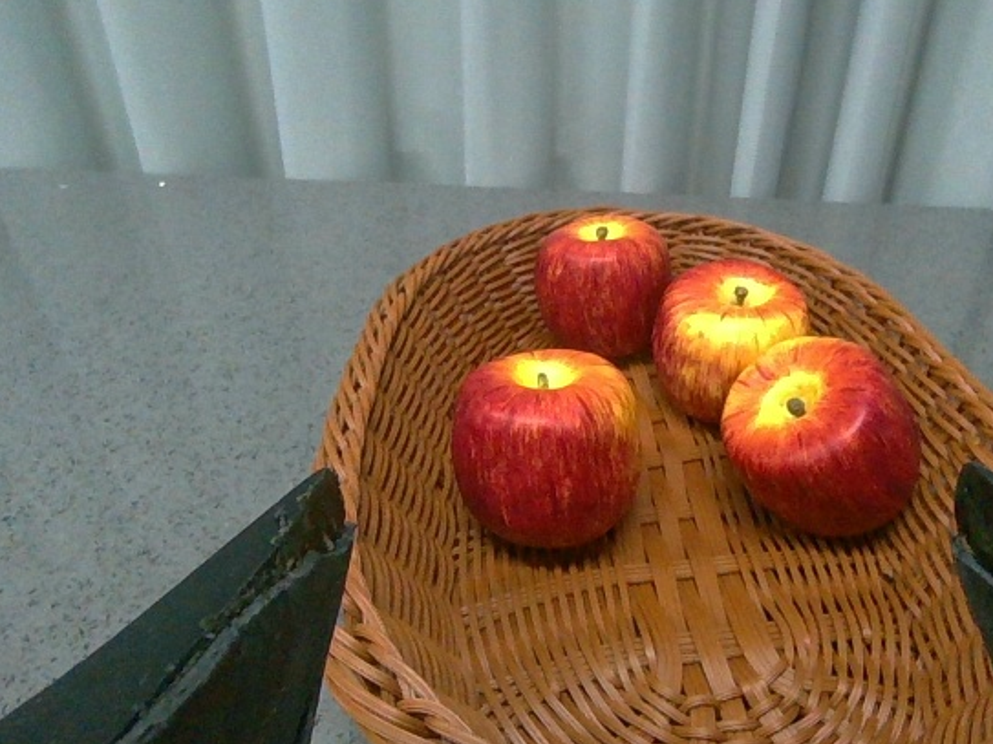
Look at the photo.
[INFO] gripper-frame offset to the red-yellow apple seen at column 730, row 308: Right 6.0 cm, then down 8.1 cm, then forward 19.6 cm
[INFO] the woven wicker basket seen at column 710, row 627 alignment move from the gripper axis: Right 3.9 cm, then down 14.3 cm
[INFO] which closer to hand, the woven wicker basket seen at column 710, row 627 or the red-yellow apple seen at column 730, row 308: The woven wicker basket
